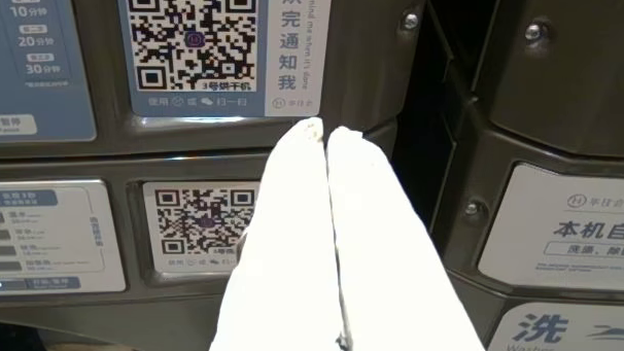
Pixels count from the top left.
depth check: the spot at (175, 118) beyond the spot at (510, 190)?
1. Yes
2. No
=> 2
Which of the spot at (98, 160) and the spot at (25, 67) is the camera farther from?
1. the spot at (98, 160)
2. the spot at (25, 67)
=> 1
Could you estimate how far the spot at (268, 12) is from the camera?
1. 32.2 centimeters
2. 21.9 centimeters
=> 1
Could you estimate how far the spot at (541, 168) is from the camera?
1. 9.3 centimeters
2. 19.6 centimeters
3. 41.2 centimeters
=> 3
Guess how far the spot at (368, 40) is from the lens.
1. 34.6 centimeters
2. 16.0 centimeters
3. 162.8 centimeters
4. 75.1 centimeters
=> 1
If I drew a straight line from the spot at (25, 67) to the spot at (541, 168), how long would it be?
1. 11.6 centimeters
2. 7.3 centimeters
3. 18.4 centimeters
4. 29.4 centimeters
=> 4
